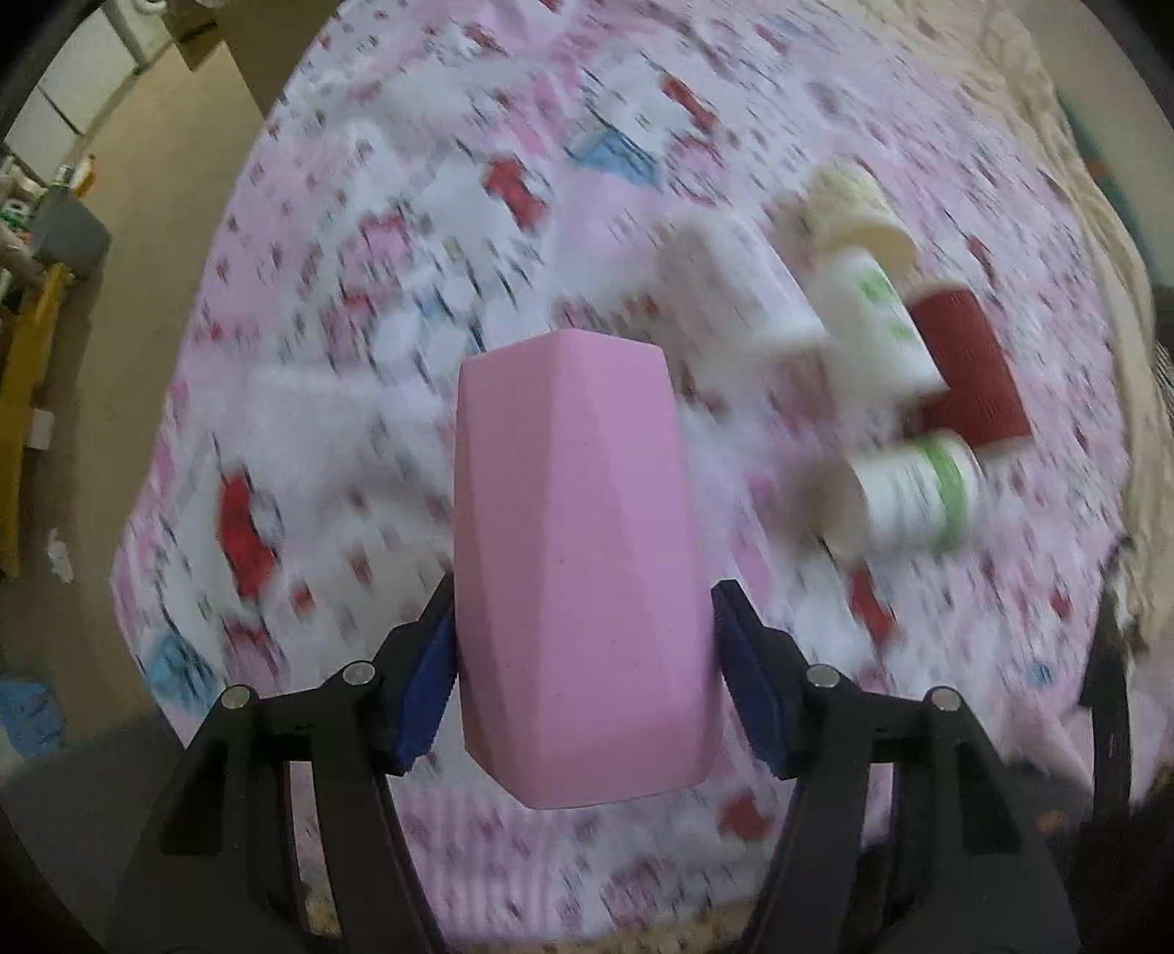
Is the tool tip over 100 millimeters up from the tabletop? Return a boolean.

False.

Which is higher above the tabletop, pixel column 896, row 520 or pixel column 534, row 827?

pixel column 896, row 520

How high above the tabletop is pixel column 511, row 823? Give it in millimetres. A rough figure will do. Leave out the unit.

19

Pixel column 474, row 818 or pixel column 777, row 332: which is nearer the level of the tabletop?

pixel column 474, row 818

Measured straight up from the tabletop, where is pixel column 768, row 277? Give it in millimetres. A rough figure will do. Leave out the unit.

60

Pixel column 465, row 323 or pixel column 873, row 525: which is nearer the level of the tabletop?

pixel column 465, row 323

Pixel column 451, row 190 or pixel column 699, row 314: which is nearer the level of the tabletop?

pixel column 451, row 190

